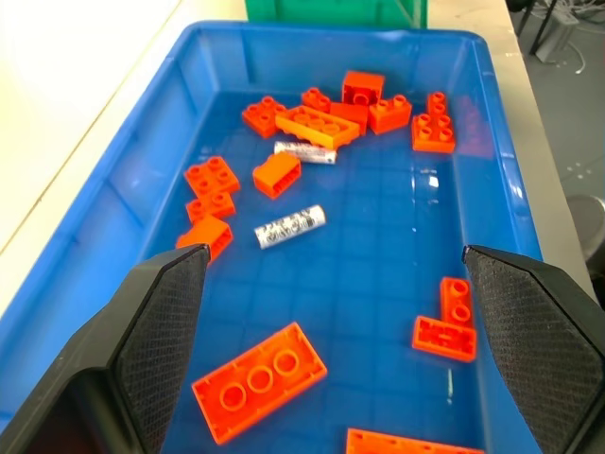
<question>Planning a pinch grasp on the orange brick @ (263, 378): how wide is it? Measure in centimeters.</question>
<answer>roughly 3.1 cm</answer>
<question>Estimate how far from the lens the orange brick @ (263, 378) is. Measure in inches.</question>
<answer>Approximately 7.3 in.</answer>
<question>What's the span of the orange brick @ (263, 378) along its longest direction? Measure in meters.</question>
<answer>Around 0.061 m, longest side.</answer>
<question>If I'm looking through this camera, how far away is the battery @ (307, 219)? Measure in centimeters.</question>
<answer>Somewhere near 23.7 cm.</answer>
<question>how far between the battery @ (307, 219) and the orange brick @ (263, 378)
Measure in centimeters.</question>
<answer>It comes to 9.9 cm.</answer>
